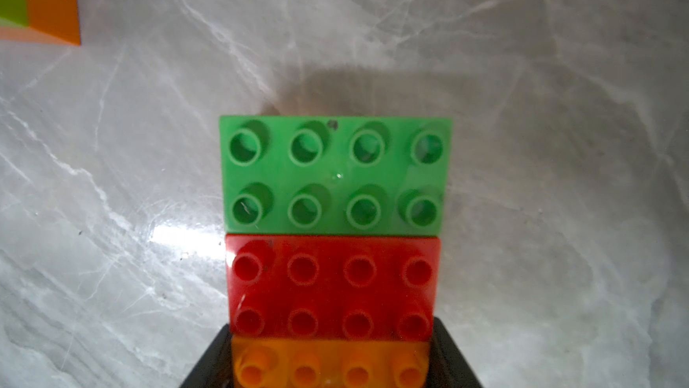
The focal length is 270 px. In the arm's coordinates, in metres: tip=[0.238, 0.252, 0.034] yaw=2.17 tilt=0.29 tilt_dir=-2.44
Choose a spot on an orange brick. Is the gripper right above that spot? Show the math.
Orange brick: pixel (330, 378)
Going straight down, the gripper lands at: (311, 339)
Offset right in the image ≈ 0.006 m
Offset up in the image ≈ -0.002 m
Image right, in the arm's axes = (cos(yaw), sin(yaw)) = (cos(2.17), sin(2.17)) = (-0.564, 0.826)
Image up, in the arm's axes = (-sin(yaw), cos(yaw)) = (-0.826, -0.564)
Move = offset right × image right + offset up × image up = 0.006 × (-0.564, 0.826) + (-0.002) × (-0.826, -0.564) = (-0.002, 0.006) m
Goal = tip + move = (0.238, 0.252) + (-0.002, 0.006) = (0.236, 0.258) m
Length of the move = √((-0.002)² + 0.006²) = 0.006 m
Lined up (within 0.02 m)? 0.006 < 0.02, so yes
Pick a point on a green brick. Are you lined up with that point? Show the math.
Green brick: pixel (337, 177)
Going straight down, the gripper lands at: (311, 339)
Offset right in the image ≈ 0.007 m
Offset up in the image ≈ 0.057 m
Image right, in the arm's axes = (cos(yaw), sin(yaw)) = (cos(2.17), sin(2.17)) = (-0.564, 0.826)
Image up, in the arm's axes = (-sin(yaw), cos(yaw)) = (-0.826, -0.564)
Move = offset right × image right + offset up × image up = 0.007 × (-0.564, 0.826) + 0.057 × (-0.826, -0.564) = (-0.051, -0.026) m
Goal = tip + move = (0.238, 0.252) + (-0.051, -0.026) = (0.187, 0.226) m
Length of the move = √((-0.051)² + (-0.026)²) = 0.057 m
Lined up (within 0.02 m)? 0.057 ≥ 0.02, so no
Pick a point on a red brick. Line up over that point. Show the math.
Red brick: pixel (332, 288)
Going straight down, the gripper lands at: (311, 339)
Offset right in the image ≈ 0.007 m
Offset up in the image ≈ 0.026 m
Image right, in the arm's axes = (cos(yaw), sin(yaw)) = (cos(2.17), sin(2.17)) = (-0.564, 0.826)
Image up, in the arm's axes = (-sin(yaw), cos(yaw)) = (-0.826, -0.564)
Move = offset right × image right + offset up × image up = 0.007 × (-0.564, 0.826) + 0.026 × (-0.826, -0.564) = (-0.025, -0.009) m
Goal = tip + move = (0.238, 0.252) + (-0.025, -0.009) = (0.213, 0.243) m
Length of the move = √((-0.025)² + (-0.009)²) = 0.027 m
Lined up before moving (within 0.02 m)? 0.027 ≥ 0.02, so no
